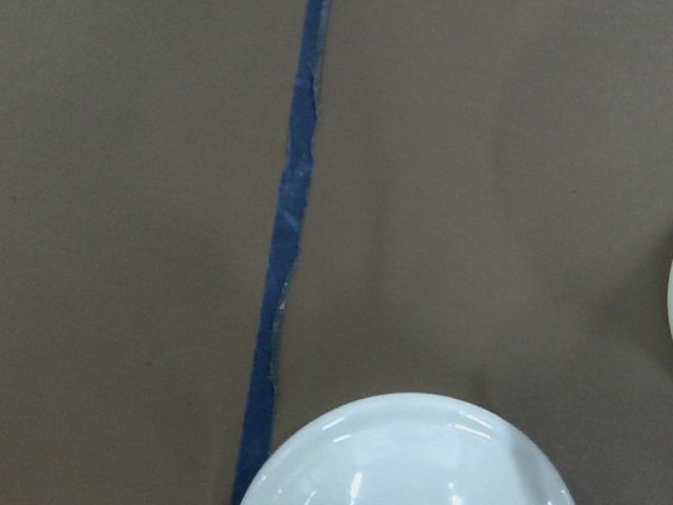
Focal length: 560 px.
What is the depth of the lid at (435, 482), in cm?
16.6
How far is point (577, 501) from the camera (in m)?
0.179
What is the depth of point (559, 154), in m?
0.179
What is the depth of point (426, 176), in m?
0.177
